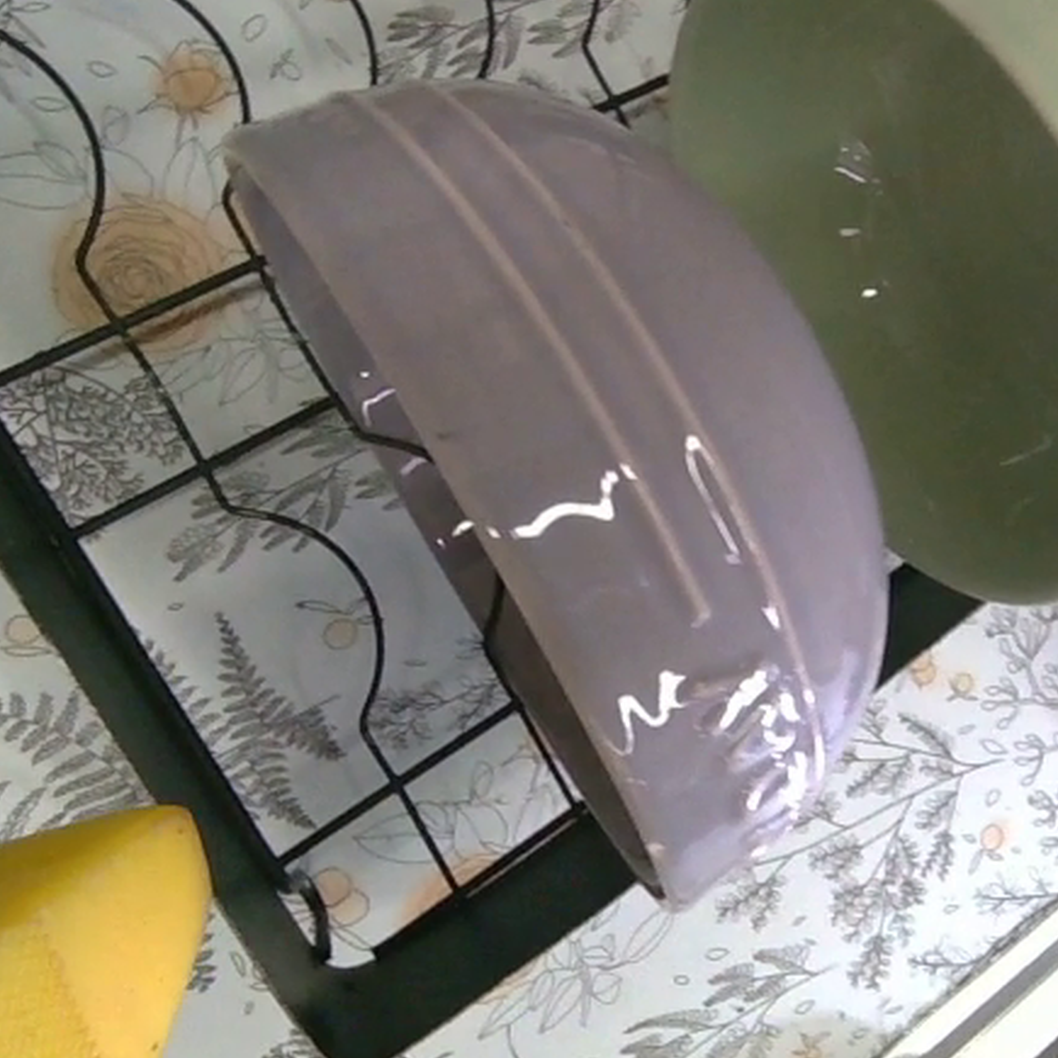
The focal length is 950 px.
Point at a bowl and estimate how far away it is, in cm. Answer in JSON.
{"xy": [521, 302], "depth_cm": 10.9}
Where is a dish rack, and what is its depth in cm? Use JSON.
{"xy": [499, 913], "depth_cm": 21.7}
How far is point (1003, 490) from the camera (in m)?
0.229
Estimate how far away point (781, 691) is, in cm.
12.2
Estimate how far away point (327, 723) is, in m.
0.251
